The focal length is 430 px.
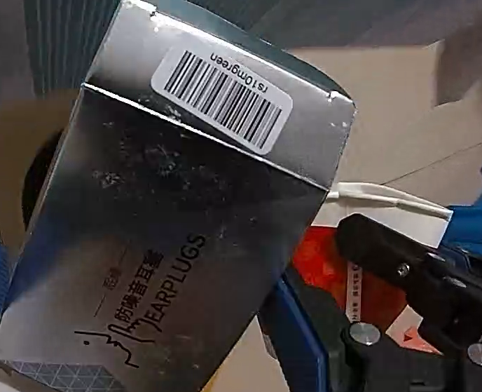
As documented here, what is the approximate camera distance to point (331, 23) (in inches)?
7.18

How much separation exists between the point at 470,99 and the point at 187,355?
128.9 cm

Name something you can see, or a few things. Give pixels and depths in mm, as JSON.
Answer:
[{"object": "silver box", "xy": [182, 203], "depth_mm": 89}]

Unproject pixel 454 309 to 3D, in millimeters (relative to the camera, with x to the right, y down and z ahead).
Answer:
(72, 38, 125)

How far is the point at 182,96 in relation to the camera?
0.08 m

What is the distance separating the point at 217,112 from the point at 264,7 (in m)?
0.09

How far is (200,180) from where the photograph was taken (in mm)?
88

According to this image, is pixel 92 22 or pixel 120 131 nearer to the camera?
pixel 120 131

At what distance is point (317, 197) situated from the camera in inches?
3.68

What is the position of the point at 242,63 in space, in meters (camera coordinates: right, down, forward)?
(0.001, -0.026, 0.084)

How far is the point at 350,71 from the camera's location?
0.94 metres

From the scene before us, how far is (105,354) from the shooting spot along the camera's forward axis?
10.3 cm

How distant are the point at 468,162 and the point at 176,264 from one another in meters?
1.24

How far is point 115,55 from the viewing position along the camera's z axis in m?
0.08

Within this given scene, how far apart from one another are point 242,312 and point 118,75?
62 mm

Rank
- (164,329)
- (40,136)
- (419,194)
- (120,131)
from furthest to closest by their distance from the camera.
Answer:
(419,194) → (40,136) → (164,329) → (120,131)

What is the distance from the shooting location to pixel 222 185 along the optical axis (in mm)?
89
